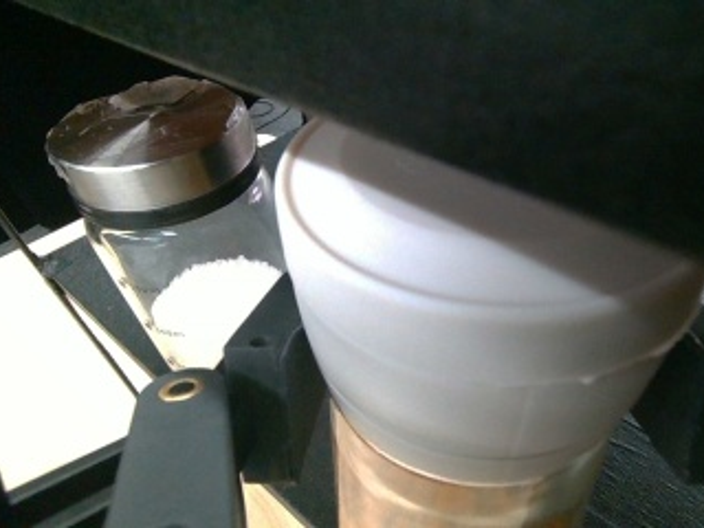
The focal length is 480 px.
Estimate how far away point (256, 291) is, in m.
0.174
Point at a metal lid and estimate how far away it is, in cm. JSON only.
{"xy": [155, 144], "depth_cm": 13.7}
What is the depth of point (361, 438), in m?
0.076
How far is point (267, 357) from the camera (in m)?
0.070
